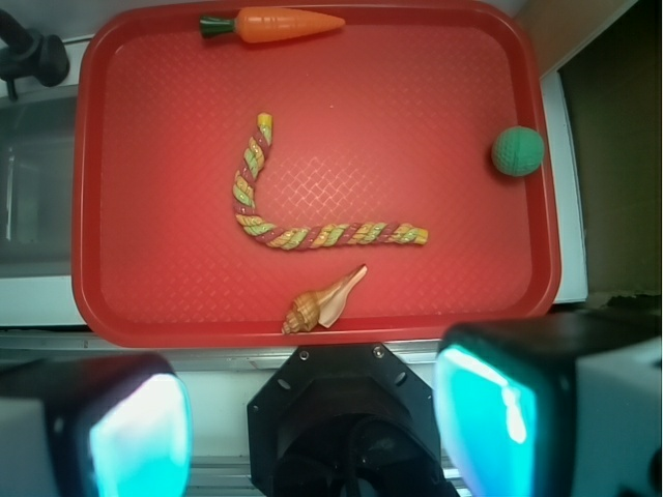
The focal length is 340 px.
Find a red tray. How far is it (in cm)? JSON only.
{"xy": [154, 155], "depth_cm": 30.8}
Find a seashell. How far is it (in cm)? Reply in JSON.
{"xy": [322, 300], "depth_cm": 27.8}
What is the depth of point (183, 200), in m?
0.304
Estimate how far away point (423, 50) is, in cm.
32.2
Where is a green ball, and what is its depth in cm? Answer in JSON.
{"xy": [517, 152], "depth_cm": 28.5}
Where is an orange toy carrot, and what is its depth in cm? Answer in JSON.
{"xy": [277, 23], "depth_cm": 30.5}
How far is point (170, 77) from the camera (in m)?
0.315
